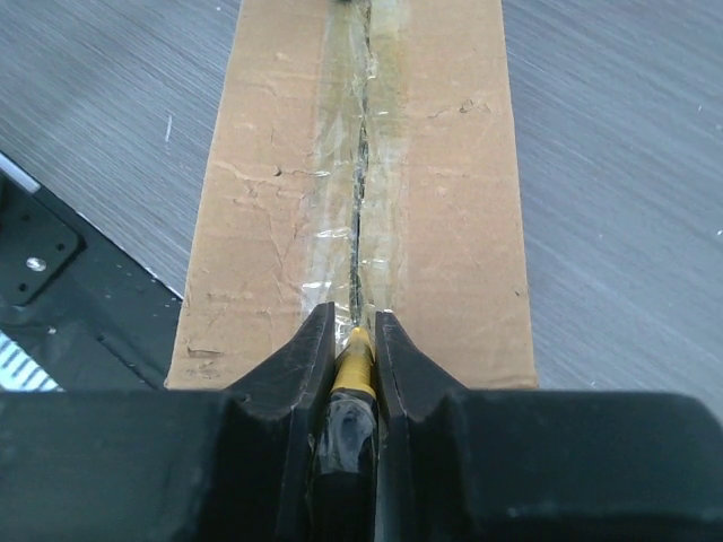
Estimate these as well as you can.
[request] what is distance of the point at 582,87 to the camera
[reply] Roughly 36.9 cm.
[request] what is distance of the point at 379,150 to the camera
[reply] Roughly 23.6 cm.
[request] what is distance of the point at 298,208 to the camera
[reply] Roughly 22.3 cm.
